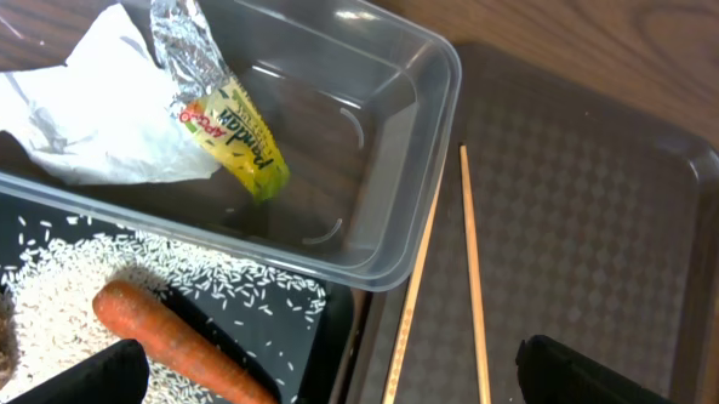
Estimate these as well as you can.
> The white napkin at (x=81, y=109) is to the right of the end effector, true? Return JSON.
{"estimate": false}
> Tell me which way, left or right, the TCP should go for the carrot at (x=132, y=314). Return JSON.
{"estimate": "left"}
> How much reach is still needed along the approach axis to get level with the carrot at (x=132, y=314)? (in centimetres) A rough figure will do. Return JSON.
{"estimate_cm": 10}
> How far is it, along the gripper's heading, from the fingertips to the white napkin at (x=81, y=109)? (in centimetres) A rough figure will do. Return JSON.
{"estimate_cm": 17}
